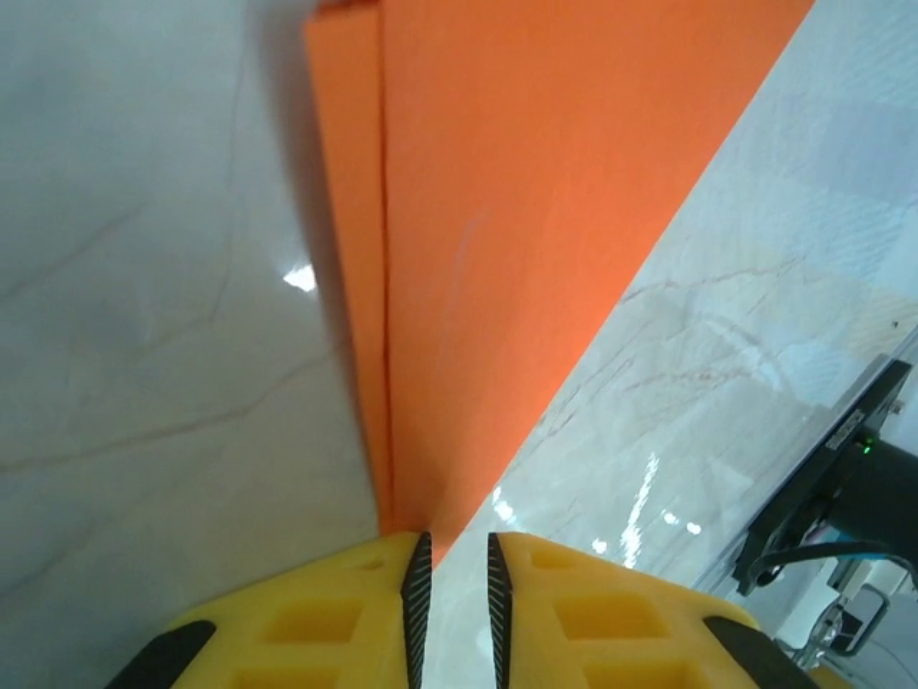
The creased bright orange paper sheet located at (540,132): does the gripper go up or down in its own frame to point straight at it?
up

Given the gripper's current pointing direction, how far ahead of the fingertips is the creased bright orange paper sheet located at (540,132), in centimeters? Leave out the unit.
0.7

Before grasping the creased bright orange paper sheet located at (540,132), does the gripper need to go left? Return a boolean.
false

